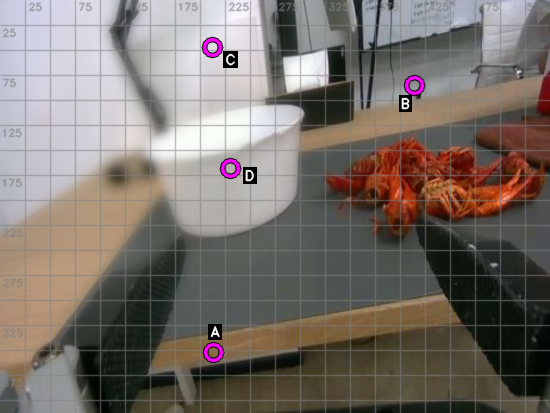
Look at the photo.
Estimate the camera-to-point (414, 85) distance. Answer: It's roughly 2433 millimetres from the lens.
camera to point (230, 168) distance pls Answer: Approximately 325 millimetres.
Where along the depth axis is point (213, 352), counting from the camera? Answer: 252 millimetres from the camera.
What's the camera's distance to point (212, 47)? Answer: Roughly 759 millimetres.
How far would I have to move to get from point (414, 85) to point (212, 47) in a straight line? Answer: 2217 millimetres
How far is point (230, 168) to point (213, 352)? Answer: They're about 150 millimetres apart.
